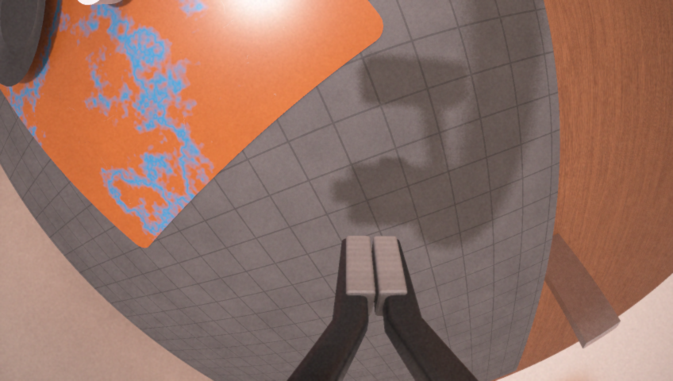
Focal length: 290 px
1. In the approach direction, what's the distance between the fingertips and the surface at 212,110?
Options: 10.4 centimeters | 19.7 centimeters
10.4 centimeters
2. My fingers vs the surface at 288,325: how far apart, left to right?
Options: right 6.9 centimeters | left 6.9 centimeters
left 6.9 centimeters
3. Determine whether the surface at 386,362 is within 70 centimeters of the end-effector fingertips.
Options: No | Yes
Yes
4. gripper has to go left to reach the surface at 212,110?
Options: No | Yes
Yes
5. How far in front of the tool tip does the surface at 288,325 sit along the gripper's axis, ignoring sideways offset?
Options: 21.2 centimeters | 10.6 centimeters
10.6 centimeters
